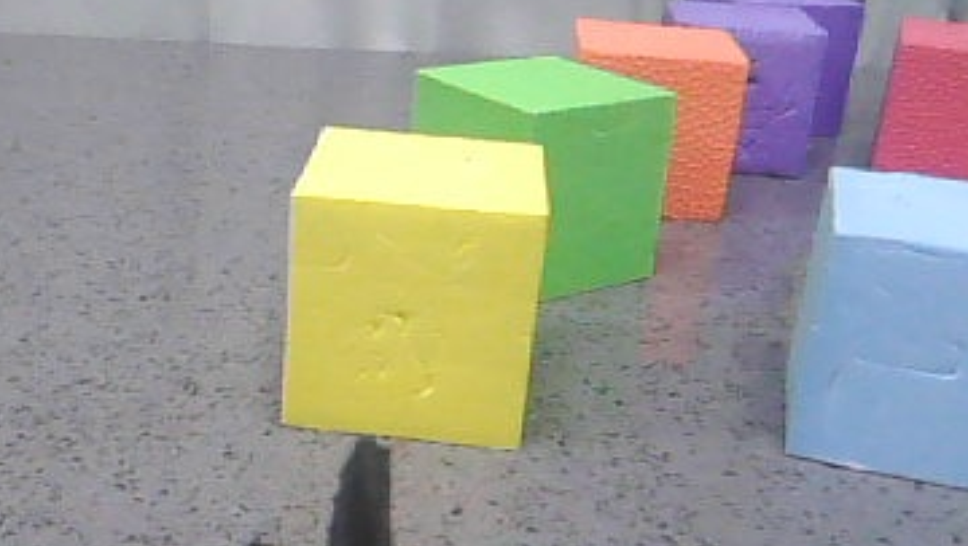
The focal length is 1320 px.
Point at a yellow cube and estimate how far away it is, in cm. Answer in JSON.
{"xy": [420, 229], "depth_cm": 30.6}
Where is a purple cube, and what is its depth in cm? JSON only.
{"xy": [783, 47], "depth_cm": 53.0}
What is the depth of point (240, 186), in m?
0.509
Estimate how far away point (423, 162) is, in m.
0.334
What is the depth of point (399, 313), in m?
0.316
